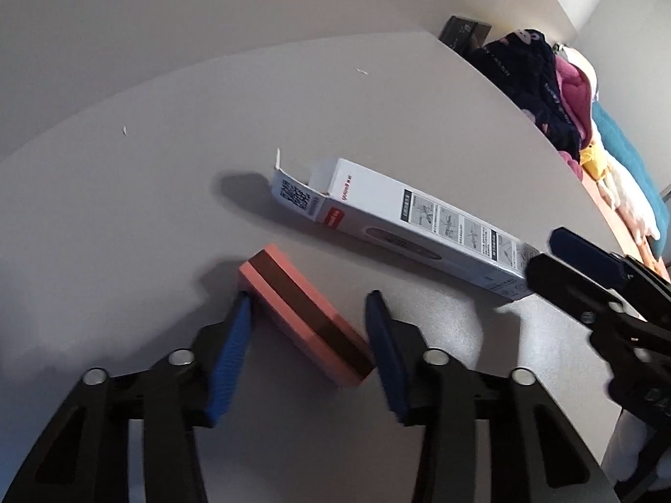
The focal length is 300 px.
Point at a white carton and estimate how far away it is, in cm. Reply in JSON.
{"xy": [402, 225], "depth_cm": 13.3}
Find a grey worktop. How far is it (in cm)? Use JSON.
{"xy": [80, 196], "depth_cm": 12.7}
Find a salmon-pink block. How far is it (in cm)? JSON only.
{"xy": [305, 320], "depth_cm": 10.9}
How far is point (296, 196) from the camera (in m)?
0.142
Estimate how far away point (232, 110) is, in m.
0.177
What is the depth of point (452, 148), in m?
0.211
